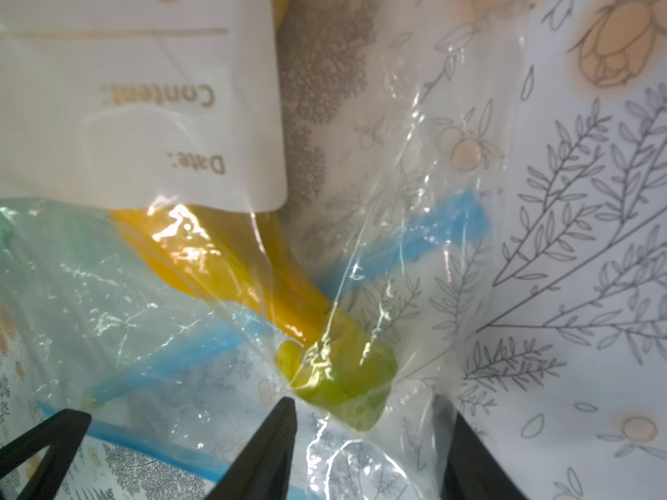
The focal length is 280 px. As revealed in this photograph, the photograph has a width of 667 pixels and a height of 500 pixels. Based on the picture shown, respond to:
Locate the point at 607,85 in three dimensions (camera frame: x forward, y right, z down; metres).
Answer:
(0.070, 0.075, -0.042)

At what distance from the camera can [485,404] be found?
0.100 metres

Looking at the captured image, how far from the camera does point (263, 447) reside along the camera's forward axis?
0.236 ft

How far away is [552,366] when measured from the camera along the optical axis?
3.45 inches

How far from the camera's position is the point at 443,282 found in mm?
100

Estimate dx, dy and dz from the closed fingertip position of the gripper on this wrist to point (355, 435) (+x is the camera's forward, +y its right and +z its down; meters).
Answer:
(0.037, 0.001, 0.030)

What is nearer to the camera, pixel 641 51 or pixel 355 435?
pixel 641 51

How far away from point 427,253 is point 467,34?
66mm

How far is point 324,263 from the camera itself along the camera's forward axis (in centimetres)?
12.3

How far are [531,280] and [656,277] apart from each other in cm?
3.1

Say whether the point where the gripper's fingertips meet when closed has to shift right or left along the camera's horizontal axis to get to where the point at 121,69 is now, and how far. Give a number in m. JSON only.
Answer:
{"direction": "left", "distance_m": 0.053}

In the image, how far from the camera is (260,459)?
0.223ft

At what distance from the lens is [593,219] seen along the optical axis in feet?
0.250

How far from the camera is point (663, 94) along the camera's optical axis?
6.5 cm

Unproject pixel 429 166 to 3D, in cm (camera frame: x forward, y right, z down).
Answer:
(9.6, 3.4, -2.7)

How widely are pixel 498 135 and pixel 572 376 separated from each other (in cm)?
7.7

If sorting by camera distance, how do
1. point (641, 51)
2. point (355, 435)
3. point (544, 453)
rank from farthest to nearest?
point (355, 435)
point (544, 453)
point (641, 51)

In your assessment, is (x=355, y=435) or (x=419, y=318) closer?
(x=419, y=318)

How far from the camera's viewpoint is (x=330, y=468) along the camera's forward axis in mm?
143

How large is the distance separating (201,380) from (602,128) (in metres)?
0.217

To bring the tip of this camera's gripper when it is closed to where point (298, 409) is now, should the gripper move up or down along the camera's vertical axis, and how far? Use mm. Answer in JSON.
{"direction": "down", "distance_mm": 25}

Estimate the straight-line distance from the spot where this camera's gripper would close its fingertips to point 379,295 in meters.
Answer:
0.040

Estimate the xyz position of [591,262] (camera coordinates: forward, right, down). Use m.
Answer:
(0.078, 0.079, 0.003)

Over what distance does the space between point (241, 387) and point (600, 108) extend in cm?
19.0

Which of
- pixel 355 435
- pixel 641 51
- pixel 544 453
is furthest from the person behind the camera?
pixel 355 435

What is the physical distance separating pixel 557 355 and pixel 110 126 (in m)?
0.139

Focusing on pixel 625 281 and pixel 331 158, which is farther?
pixel 331 158
